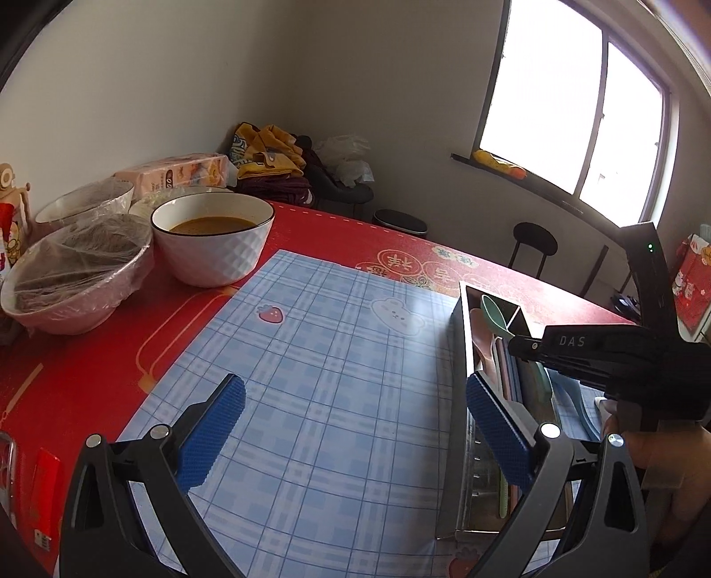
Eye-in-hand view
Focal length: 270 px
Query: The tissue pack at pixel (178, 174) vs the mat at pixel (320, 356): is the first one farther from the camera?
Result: Yes
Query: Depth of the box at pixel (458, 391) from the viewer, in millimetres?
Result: 204 millimeters
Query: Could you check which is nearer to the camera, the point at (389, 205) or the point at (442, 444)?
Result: The point at (442, 444)
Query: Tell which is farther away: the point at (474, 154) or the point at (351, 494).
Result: The point at (474, 154)
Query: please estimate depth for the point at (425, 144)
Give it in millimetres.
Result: 1028 millimeters
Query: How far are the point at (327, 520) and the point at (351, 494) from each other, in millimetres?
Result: 24 millimeters
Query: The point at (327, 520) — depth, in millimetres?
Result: 119 millimeters
